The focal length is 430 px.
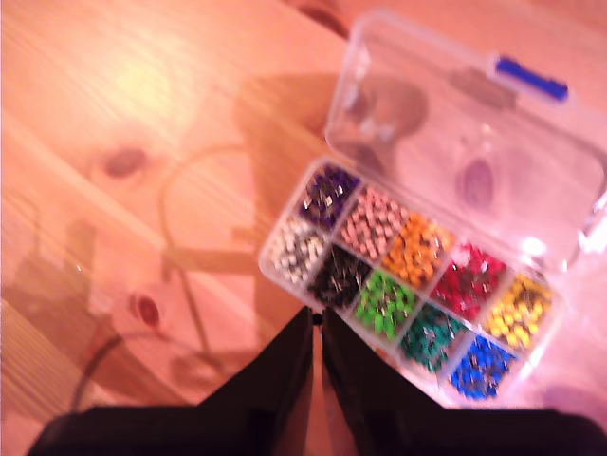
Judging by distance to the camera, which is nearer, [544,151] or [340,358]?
[340,358]

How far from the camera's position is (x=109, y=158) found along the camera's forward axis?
0.805ft

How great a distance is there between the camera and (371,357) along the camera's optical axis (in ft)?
0.319

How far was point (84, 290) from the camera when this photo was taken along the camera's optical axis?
0.823ft

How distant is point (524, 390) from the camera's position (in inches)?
7.72

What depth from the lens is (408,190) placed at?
0.201m

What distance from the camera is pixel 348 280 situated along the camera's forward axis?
20.5 cm

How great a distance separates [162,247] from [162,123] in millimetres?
68

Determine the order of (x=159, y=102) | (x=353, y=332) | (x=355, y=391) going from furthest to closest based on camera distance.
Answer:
(x=159, y=102) → (x=353, y=332) → (x=355, y=391)

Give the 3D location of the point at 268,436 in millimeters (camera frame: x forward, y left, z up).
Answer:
(69, 7, -33)

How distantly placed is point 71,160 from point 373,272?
0.186 meters

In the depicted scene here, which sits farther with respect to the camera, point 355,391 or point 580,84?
point 580,84

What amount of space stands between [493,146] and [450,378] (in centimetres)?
10.7

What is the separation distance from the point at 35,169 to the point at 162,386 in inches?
5.86

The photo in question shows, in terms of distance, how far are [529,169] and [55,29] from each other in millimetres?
271

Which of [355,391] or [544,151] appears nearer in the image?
[355,391]

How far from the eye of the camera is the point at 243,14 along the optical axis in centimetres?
22.5

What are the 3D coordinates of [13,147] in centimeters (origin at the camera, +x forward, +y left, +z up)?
(26.1, 18.0, 5.0)

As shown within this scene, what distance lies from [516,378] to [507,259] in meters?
0.052

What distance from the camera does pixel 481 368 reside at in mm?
192

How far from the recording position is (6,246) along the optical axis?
0.867 ft

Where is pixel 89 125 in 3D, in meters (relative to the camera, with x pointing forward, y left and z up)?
(0.248, 0.127, 0.060)

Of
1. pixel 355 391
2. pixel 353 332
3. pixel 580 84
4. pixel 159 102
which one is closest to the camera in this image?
pixel 355 391
